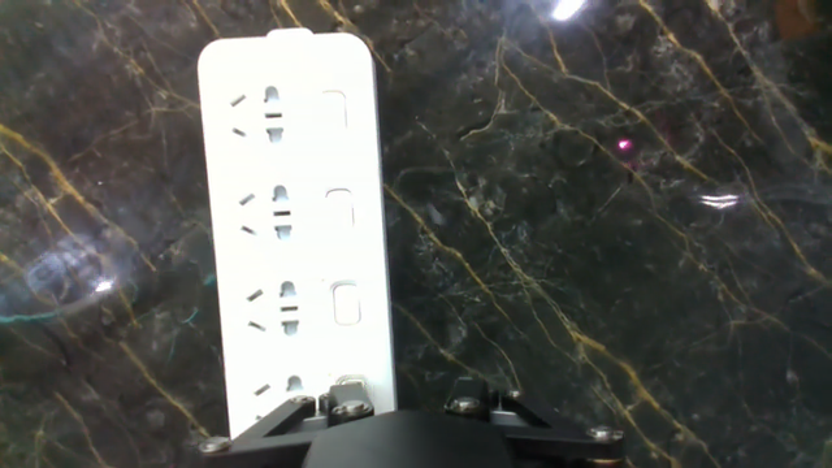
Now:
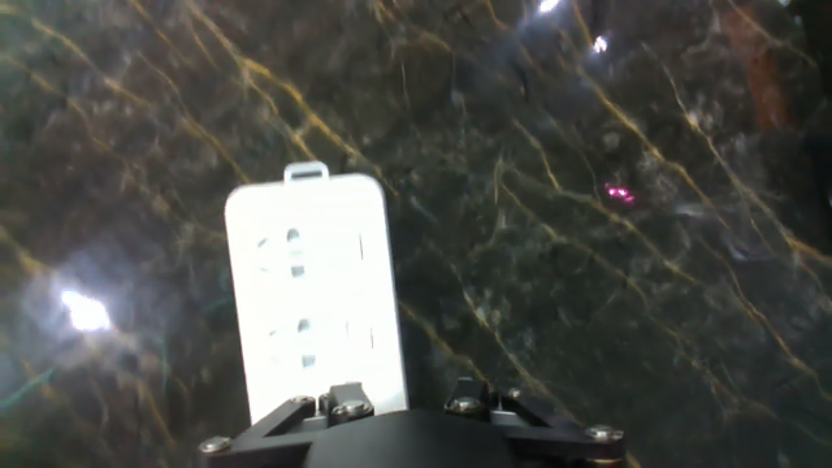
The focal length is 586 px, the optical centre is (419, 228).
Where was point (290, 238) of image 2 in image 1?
[269, 98]
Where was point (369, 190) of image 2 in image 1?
[359, 53]
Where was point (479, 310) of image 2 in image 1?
[471, 199]
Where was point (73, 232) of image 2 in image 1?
[40, 93]
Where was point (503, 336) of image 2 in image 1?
[496, 228]
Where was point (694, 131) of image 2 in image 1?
[714, 17]
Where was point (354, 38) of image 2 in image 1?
out of view
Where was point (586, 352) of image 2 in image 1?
[586, 251]
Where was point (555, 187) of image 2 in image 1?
[562, 70]
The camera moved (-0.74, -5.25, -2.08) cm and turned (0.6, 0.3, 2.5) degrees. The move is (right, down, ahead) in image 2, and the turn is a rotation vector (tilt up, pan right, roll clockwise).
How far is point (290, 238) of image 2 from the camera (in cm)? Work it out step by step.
Same point in image 1: (269, 98)
Lens distortion: small
Without the rotation = (269, 98) rotated by (-0.6, -0.3, -2.5) degrees = (261, 111)
Parallax in y = 111 − 238 = -127 px
Pixels from centre = 111 − 228 = -117 px
Depth = (focal length × move down − pixels from centre × move ahead) ÷ parallax = (586 × (-5.25) − (-117) × (-2.08)) ÷ (-127) = (-3076.5 − 243.36) ÷ (-127) = -3319.86 ÷ (-127) = 26.1 cm
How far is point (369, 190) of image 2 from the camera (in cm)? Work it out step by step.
Same point in image 1: (359, 53)
Lens distortion: small
Without the rotation = (359, 53) rotated by (-0.6, -0.3, -2.5) degrees = (349, 62)
Parallax in y = 62 − 190 = -128 px
Pixels from centre = 62 − 228 = -166 px
Depth = (focal length × move down − pixels from centre × move ahead) ÷ parallax = (586 × (-5.25) − (-166) × (-2.08)) ÷ (-128) = (-3076.5 − 345.28) ÷ (-128) = -3421.78 ÷ (-128) = 26.7 cm
